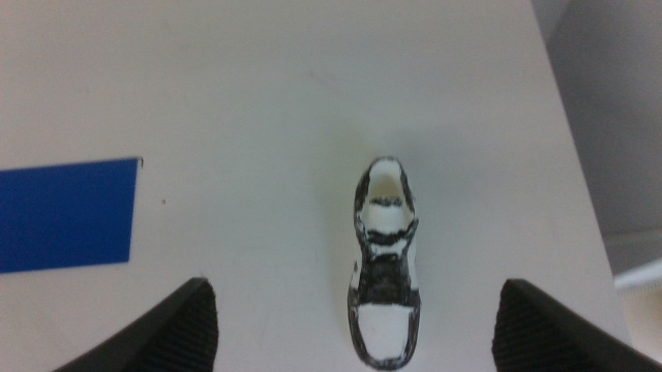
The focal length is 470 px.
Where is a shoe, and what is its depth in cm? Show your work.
Location: (385, 261)
Edges: (355, 263), (414, 263)
Apparent span = 414 − 355 = 59 px
Physical span ≈ 4.1 cm
Depth = focal length × physical span ÷ apparent span = 470 × 4.1 ÷ 59 = 32.7 cm
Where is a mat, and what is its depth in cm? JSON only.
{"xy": [65, 211], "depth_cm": 41.9}
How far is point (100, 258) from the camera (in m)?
0.40
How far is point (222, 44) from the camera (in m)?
0.48
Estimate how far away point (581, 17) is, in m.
0.60
